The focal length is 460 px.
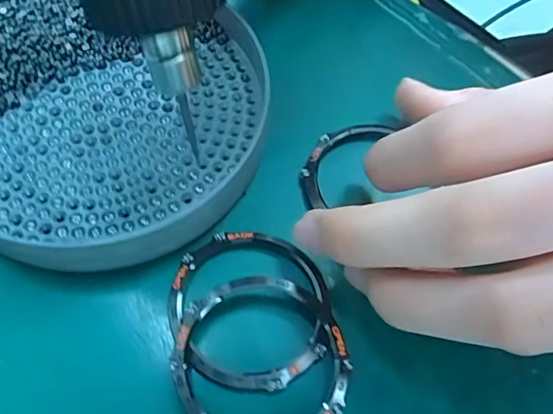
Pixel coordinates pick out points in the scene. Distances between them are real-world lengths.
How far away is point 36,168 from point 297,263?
0.089 m

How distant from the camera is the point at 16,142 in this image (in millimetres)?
148

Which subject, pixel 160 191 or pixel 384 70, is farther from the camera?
pixel 384 70

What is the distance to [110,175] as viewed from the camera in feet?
0.476

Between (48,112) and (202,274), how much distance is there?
3.09 inches

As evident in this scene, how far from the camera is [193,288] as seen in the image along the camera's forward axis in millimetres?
134

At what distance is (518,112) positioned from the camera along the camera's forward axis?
108 mm

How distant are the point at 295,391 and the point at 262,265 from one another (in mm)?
39

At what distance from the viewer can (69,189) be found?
14.1cm

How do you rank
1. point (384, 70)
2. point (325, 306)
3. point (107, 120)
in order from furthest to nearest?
point (384, 70) → point (107, 120) → point (325, 306)

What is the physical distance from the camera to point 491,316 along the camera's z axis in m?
0.098

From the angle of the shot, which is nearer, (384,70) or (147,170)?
(147,170)

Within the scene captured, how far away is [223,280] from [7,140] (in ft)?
0.282

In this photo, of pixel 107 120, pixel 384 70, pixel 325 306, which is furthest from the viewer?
pixel 384 70

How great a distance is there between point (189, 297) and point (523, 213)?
85 mm

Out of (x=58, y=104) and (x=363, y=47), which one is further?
(x=363, y=47)

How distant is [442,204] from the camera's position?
103 mm

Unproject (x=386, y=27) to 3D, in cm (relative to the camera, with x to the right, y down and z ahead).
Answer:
(4.4, -7.3, 20.6)

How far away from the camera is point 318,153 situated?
0.162 m

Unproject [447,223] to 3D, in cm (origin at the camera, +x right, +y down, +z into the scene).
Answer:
(3.5, 0.4, 10.1)

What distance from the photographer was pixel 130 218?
0.138 m

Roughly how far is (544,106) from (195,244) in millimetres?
95

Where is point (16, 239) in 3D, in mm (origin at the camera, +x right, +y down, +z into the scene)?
(-78, 10, 131)
